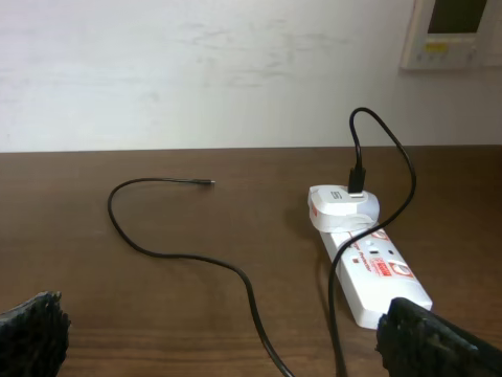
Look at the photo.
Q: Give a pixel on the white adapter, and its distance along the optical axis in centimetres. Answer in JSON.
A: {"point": [342, 206], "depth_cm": 36}
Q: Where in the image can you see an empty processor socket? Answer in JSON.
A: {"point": null}
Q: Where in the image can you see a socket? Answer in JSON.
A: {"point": [370, 267]}
